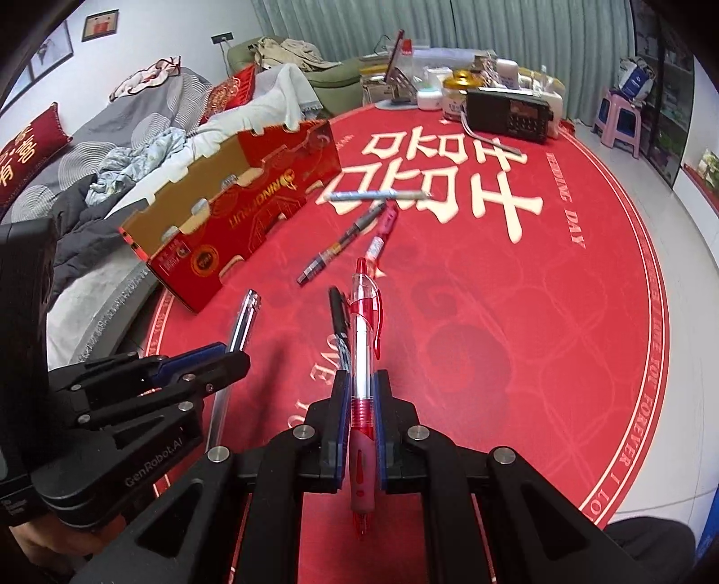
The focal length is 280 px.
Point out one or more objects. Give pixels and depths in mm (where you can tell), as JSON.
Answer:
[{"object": "red retractable pen", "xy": [363, 359], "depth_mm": 123}, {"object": "pink stool", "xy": [622, 118]}]

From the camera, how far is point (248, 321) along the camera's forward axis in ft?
0.57

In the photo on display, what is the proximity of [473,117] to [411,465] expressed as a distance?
1.790 ft

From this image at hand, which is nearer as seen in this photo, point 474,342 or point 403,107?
point 474,342

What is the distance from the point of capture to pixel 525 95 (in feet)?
1.05

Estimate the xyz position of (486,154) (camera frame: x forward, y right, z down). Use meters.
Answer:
(0.357, 0.196, -0.240)

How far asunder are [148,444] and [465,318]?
0.21 metres

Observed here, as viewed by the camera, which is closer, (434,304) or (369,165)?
(434,304)

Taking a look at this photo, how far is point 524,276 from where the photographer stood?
0.22 m

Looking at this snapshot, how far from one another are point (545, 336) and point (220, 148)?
0.57m

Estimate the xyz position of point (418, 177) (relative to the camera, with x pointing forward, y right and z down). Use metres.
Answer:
(0.340, 0.075, -0.174)

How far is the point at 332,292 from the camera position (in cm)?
23.9

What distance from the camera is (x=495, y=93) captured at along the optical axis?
338mm

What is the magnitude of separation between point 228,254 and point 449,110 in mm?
506

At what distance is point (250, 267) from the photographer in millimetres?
297

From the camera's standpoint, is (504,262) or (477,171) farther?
(477,171)

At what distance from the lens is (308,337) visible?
0.23m

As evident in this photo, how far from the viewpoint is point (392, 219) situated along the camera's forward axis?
28.3 cm
